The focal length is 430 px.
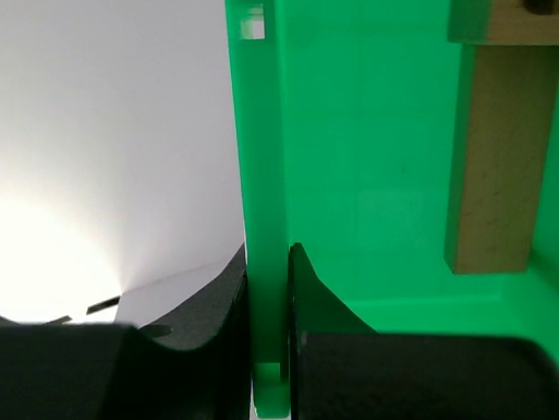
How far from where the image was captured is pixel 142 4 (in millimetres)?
513

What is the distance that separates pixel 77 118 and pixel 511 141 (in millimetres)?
578

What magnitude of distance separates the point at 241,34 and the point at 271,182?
31 mm

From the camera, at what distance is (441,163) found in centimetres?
17.9

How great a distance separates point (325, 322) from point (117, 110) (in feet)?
1.932

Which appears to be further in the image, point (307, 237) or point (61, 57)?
point (61, 57)

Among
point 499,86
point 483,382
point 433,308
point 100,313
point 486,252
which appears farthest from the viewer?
point 100,313

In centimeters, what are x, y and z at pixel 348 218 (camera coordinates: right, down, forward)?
(3.1, 0.4, 18.9)

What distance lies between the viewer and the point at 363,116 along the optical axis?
6.77 inches

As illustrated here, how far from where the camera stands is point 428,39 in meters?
0.161

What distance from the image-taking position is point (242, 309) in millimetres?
95

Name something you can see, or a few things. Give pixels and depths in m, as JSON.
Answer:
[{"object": "bright glare", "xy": [32, 249], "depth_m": 0.754}]

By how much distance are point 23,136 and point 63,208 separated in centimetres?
14.0

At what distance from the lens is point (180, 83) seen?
588 mm

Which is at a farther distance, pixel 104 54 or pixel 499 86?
pixel 104 54

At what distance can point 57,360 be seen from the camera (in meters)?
0.033

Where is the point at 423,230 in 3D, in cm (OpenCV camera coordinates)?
(6.5, 0.9, 19.1)

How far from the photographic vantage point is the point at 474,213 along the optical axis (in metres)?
0.175
